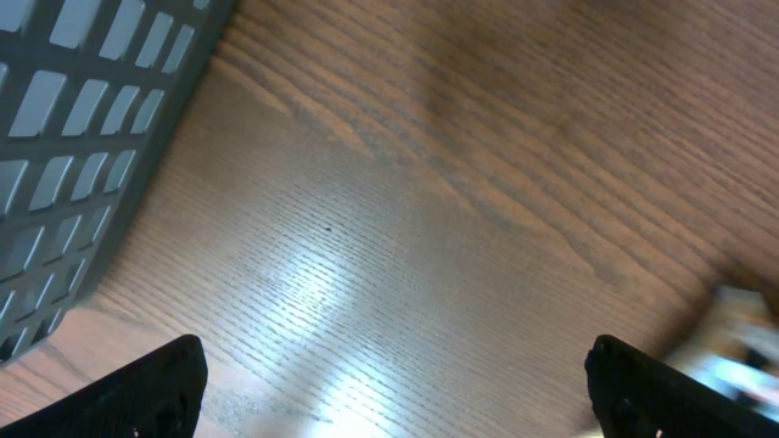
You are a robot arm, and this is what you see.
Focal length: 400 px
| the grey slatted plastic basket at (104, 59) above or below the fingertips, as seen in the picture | above |
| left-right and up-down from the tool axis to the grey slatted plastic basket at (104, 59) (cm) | left 11.3; up 6.1 |
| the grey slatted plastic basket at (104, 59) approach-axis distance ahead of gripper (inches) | 3.8 |
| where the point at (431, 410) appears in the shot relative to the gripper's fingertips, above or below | below |
